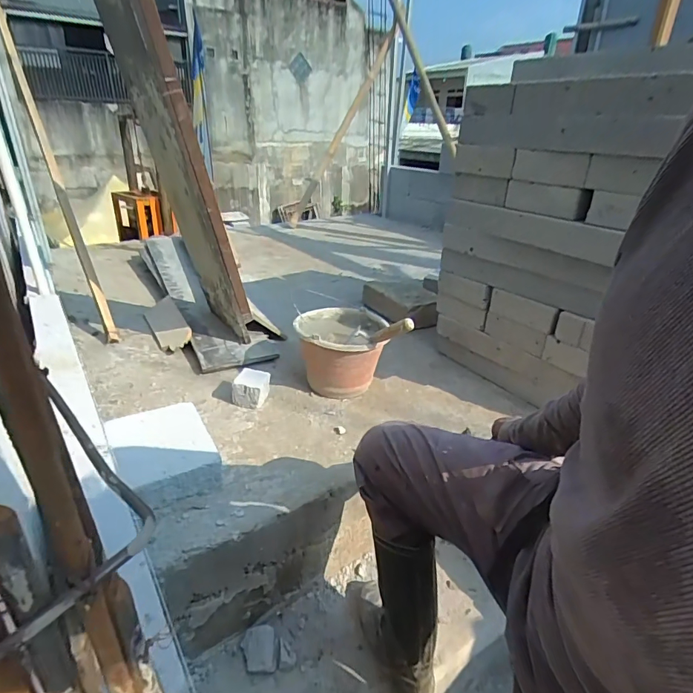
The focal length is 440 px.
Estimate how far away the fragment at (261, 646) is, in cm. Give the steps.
Edge pixels: (261, 624), (260, 674)
Actual size ≈ 10.1 cm
Apparent size = √((261 − 260)² + (674 − 624)²) = 50 px
Depth = focal length × actual size ÷ apparent size = 440 × 10.1 ÷ 50 = 88.9 cm
